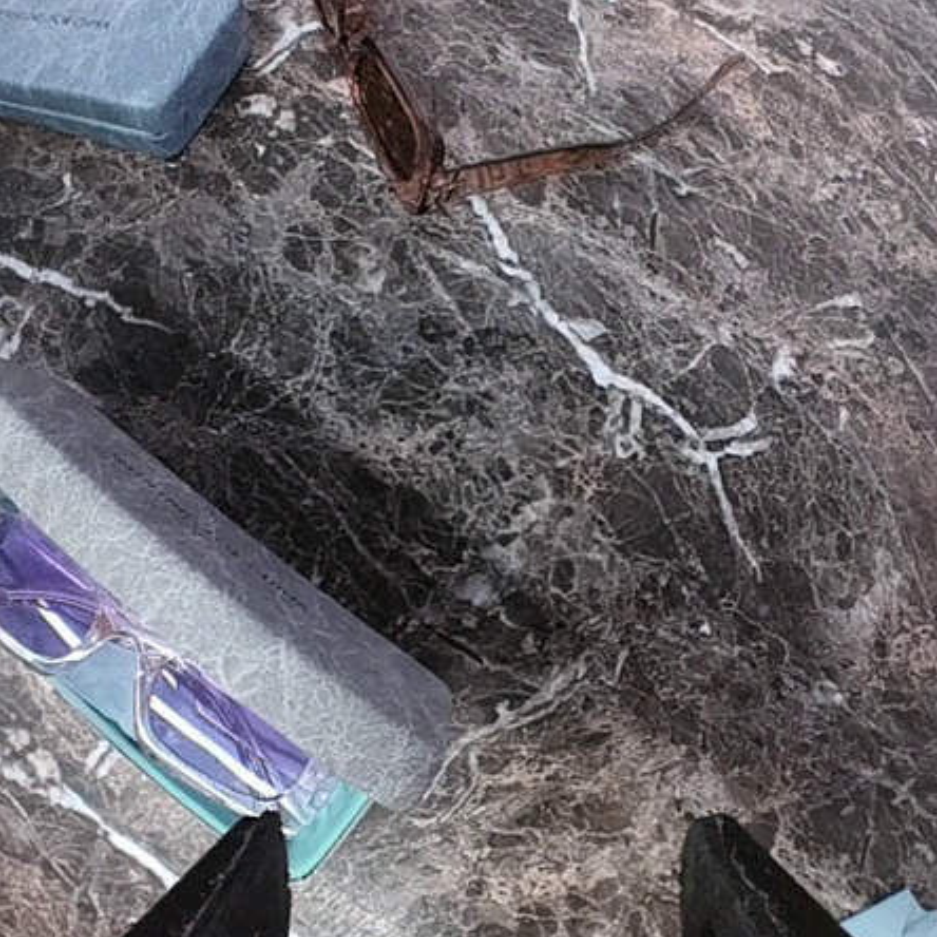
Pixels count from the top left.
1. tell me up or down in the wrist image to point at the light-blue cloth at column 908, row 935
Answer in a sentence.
Head down to aim at the light-blue cloth at column 908, row 935.
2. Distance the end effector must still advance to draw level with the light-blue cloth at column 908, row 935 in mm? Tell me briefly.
58 mm along the approach axis.
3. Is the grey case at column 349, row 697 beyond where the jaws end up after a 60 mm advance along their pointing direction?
Nope.
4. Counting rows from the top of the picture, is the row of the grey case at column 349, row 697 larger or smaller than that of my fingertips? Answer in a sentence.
The row number is smaller for the grey case at column 349, row 697.
